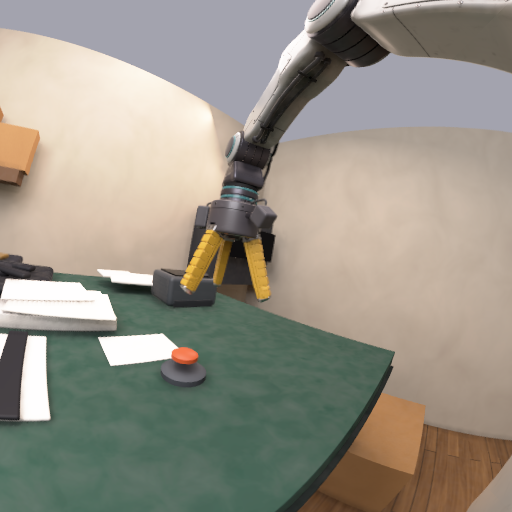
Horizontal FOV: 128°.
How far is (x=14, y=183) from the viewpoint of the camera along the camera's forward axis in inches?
26.13

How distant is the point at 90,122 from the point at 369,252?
2113 mm

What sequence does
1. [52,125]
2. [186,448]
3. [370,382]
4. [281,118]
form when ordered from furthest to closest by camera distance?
[52,125] > [370,382] > [281,118] > [186,448]

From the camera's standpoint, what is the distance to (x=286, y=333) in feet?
2.53

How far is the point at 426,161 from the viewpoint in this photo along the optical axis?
49.45 inches

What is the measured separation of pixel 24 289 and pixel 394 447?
138.7 cm

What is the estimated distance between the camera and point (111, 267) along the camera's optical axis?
1.30 m

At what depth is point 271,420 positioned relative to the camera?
30.0 centimetres

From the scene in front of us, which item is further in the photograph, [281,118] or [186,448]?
[281,118]

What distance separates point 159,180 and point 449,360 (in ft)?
7.75

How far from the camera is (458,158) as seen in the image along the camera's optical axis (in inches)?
42.53

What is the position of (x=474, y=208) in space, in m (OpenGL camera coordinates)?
(1.458, 0.317, -1.015)

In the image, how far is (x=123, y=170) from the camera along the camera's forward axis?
4.152 feet

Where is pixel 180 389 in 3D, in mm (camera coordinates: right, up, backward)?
(-132, -234, -341)

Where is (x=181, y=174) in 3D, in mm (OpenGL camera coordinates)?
(-561, 614, -1595)

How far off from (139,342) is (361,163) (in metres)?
1.87

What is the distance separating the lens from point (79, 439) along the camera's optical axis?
0.503 feet

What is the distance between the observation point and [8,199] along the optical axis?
72.5cm

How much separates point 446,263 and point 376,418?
1052 millimetres

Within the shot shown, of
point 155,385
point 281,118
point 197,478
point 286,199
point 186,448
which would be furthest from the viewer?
point 286,199

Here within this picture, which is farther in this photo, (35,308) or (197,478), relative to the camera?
(35,308)

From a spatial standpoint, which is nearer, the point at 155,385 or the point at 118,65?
the point at 155,385

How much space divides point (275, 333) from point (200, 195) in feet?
4.42
